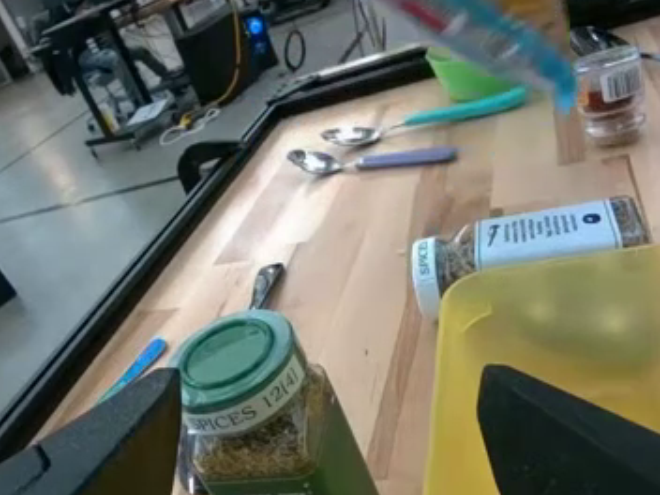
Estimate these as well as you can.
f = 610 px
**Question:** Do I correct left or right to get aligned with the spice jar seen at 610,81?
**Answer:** right

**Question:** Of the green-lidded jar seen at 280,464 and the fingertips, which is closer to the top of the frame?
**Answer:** the fingertips

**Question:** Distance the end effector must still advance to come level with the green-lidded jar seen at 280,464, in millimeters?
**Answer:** 66 mm

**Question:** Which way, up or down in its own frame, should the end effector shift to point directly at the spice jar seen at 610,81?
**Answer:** up

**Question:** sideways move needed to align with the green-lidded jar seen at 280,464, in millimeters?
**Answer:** left: 9 mm

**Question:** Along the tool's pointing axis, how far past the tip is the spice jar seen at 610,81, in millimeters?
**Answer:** 319 mm

